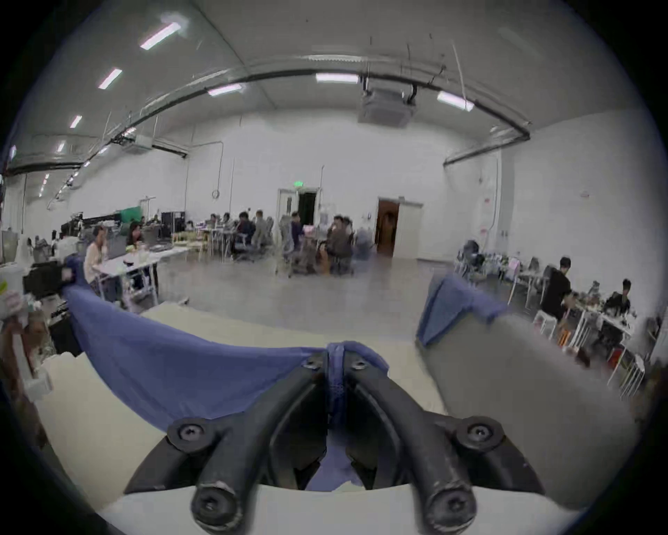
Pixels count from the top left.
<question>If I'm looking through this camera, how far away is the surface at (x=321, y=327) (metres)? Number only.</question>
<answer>2.306</answer>
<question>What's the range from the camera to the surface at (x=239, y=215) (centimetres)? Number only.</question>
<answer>446.2</answer>
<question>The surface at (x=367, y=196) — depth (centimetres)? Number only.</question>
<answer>651.7</answer>
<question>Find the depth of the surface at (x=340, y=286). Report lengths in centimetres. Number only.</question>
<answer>377.9</answer>
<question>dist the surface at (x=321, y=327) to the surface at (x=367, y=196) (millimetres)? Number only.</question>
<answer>5443</answer>
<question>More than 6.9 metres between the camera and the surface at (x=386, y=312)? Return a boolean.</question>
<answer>False</answer>
